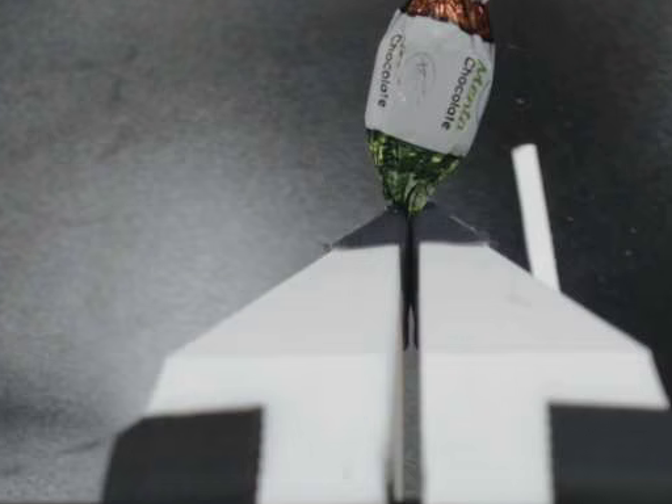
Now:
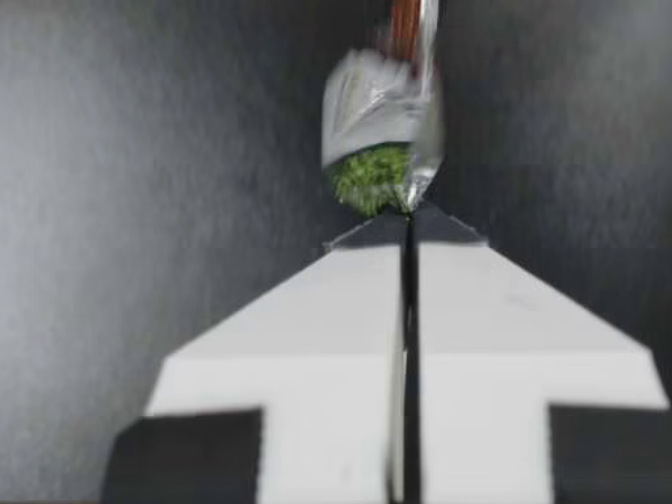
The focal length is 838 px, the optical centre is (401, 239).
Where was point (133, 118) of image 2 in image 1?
[269, 218]
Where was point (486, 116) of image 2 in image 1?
[603, 127]
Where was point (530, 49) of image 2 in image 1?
[634, 48]
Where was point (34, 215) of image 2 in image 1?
[201, 327]
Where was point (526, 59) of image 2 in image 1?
[632, 60]
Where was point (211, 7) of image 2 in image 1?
[317, 98]
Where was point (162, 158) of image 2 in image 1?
[301, 248]
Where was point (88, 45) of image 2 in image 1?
[218, 162]
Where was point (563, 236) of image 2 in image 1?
out of view
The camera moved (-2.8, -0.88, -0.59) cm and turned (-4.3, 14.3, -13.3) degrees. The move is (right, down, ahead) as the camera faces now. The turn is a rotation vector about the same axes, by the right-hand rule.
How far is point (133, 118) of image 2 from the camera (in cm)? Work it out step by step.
In image 1: (269, 218)
Lens distortion: small
With the camera's turn undone = (269, 218) rotated by (4.3, -14.3, 13.3) degrees = (58, 93)
Disparity in x = 58 − 133 = -75 px
Pixels from centre = 58 − 401 = -343 px
Depth = (focal length × move right − pixels from centre × move ahead) / disparity = (838 × (-2.8) − (-343) × (-0.59)) / (-75) = (-2346.4 − 202.37) / (-75) = -2548.77 / (-75) = 34.0 cm
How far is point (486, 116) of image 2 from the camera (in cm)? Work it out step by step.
In image 1: (603, 127)
Lens distortion: small
With the camera's turn undone = (603, 127) rotated by (4.3, -14.3, 13.3) degrees = (420, 92)
Disparity in x = 420 − 486 = -66 px
Pixels from centre = 420 − 401 = 19 px
Depth = (focal length × move right − pixels from centre × move ahead) / disparity = (838 × (-2.8) − 19 × (-0.59)) / (-66) = (-2346.4 − (-11.21)) / (-66) = -2335.19 / (-66) = 35.4 cm
